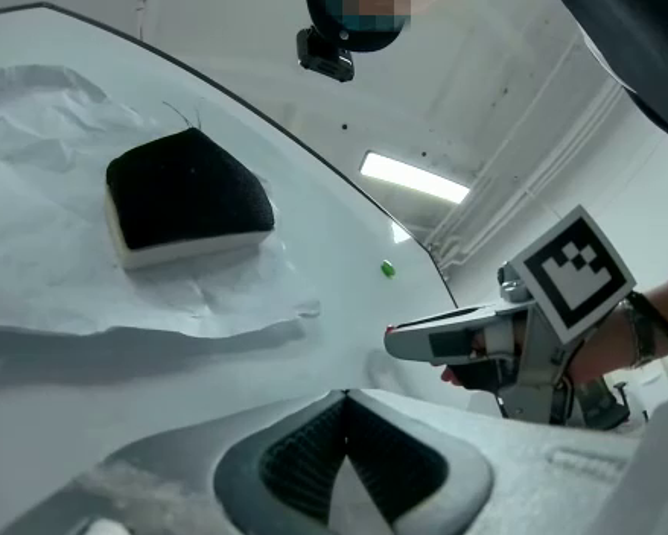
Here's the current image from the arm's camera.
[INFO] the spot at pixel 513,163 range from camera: 235 centimetres.
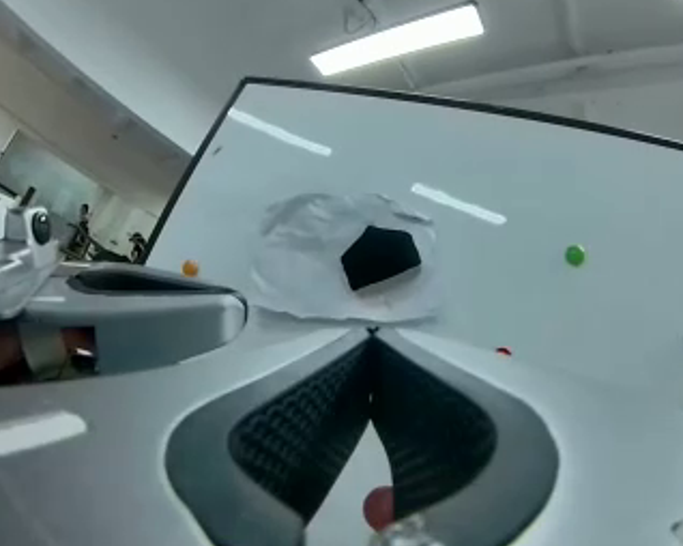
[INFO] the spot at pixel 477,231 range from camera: 49 centimetres.
